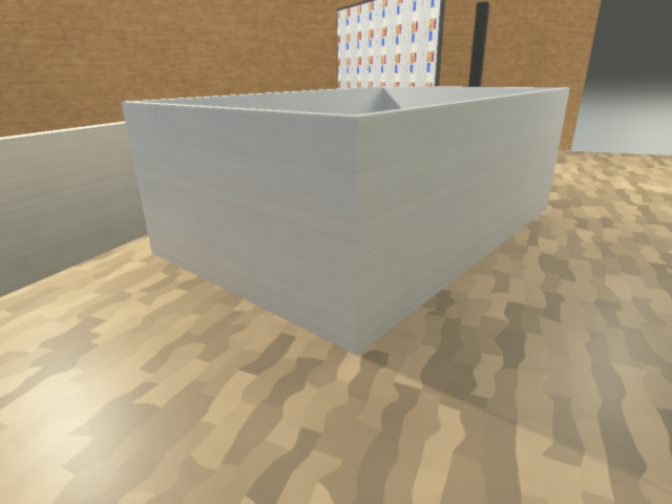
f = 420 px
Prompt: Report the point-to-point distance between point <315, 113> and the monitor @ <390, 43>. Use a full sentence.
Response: The distance of point <315, 113> from the monitor @ <390, 43> is about 1.020 metres.

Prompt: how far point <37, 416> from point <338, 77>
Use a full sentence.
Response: The vector from point <37, 416> to point <338, 77> has a length of 1.442 metres.

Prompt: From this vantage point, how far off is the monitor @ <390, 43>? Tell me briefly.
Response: The monitor @ <390, 43> appears at a camera distance of 1.225 metres.

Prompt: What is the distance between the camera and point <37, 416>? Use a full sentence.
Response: From the viewpoint of this photo, point <37, 416> is 0.340 metres away.

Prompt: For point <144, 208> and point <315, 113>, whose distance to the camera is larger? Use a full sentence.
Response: Seen from the camera, of point <144, 208> and point <315, 113> the further one is point <144, 208>.

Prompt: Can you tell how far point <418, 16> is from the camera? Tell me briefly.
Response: The photo places point <418, 16> at a depth of 1.096 metres.

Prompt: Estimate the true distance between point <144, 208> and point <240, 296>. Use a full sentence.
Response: A straight line from point <144, 208> to point <240, 296> would be 0.227 metres long.

